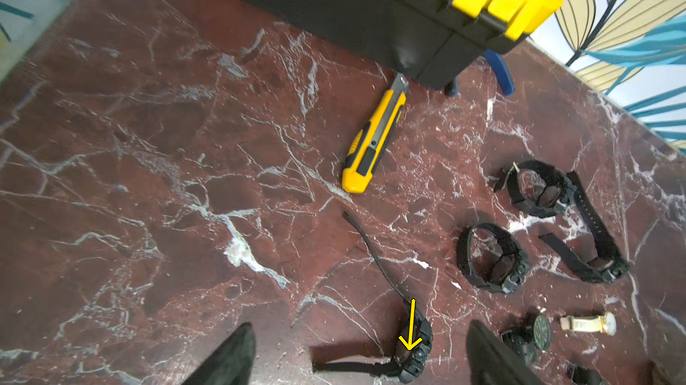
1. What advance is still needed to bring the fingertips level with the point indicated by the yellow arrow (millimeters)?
86
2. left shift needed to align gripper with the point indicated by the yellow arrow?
no
